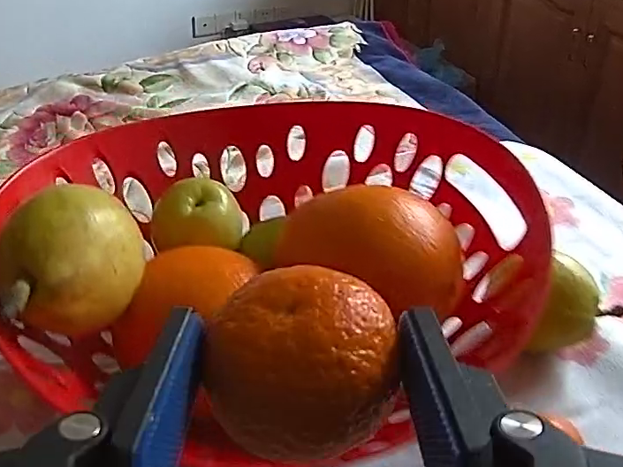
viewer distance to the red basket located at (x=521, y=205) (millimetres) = 233
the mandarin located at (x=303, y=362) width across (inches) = 1.6
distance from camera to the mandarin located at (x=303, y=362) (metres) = 0.101
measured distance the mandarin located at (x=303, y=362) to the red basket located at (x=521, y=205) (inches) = 6.6
